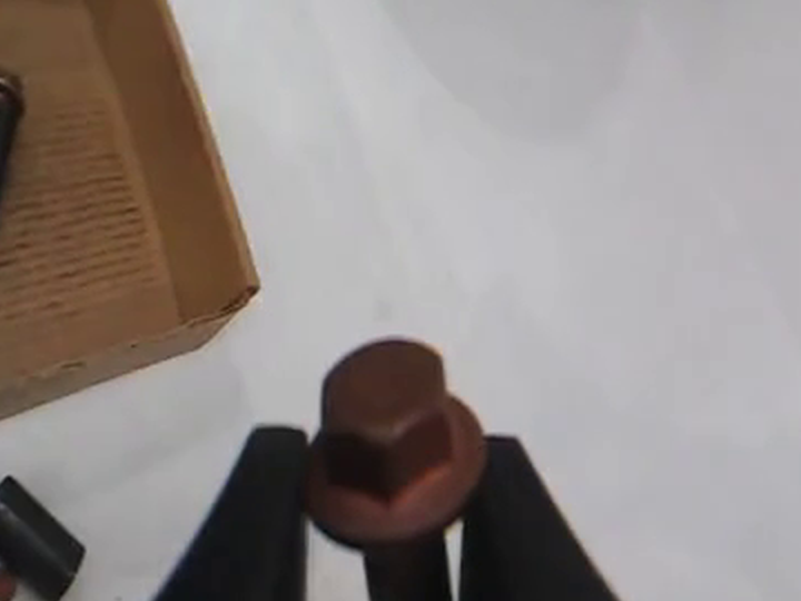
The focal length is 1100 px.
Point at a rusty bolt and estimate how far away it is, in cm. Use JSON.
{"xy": [399, 448], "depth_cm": 9.7}
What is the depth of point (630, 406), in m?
0.509
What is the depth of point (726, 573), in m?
0.494
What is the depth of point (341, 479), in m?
0.102
